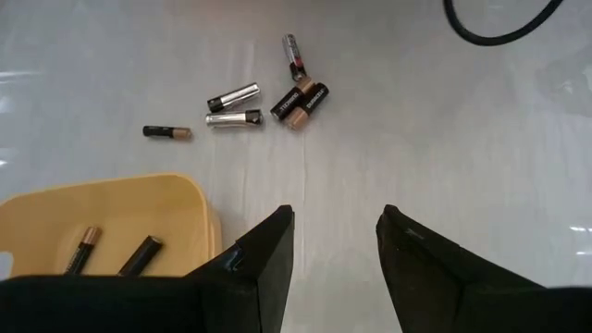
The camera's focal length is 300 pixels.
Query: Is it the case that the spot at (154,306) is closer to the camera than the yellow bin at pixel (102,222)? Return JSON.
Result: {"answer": true}
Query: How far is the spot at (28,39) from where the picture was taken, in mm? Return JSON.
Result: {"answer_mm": 338}
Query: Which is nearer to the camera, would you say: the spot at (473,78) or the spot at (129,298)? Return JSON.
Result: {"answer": "spot at (129,298)"}
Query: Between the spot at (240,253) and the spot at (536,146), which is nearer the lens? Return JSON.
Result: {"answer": "spot at (240,253)"}
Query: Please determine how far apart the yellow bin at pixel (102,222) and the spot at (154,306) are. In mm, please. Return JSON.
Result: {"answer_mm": 259}
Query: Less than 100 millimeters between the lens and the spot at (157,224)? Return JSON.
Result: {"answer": false}
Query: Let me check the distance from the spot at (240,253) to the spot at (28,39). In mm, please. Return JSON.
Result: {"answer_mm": 433}
